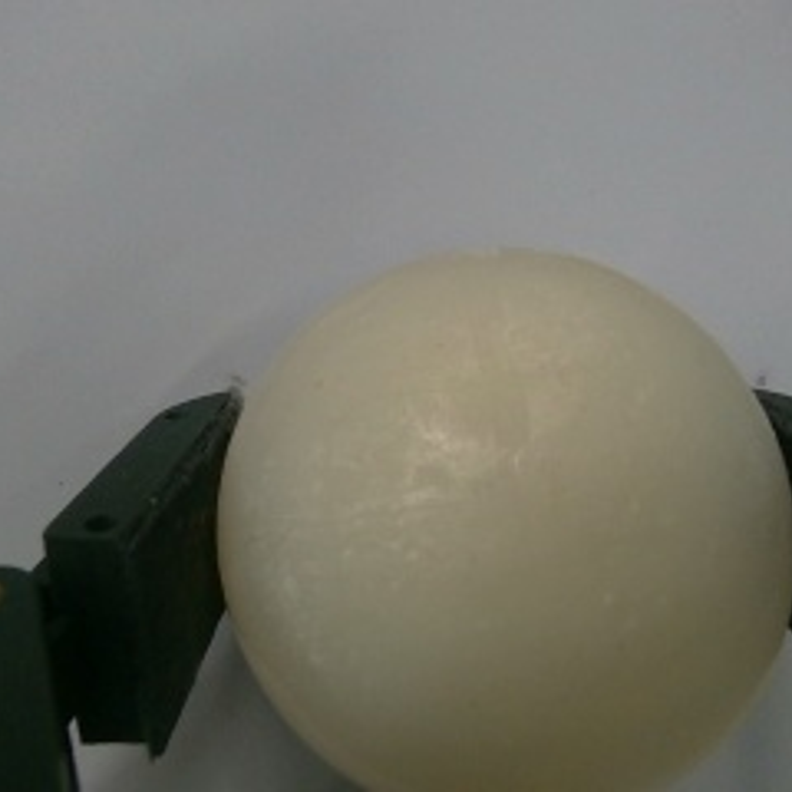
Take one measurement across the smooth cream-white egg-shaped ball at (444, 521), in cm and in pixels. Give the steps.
Actual size ≈ 6.0 cm
Edge pixels: (222, 521), (790, 521)
Apparent size = 790 - 222 = 568 px
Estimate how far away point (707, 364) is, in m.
0.08
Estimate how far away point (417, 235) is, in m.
0.13
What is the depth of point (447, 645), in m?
0.07
